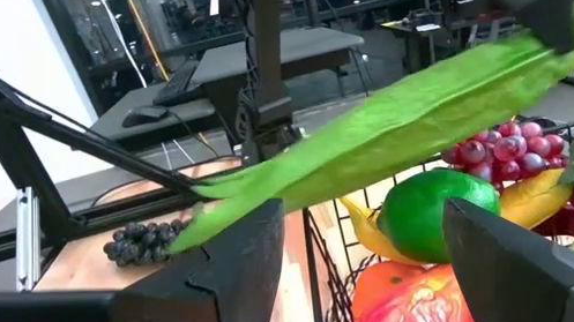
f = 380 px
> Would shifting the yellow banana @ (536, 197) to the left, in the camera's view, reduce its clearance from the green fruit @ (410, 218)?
Yes.
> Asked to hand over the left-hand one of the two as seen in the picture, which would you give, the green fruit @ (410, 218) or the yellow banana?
The green fruit.
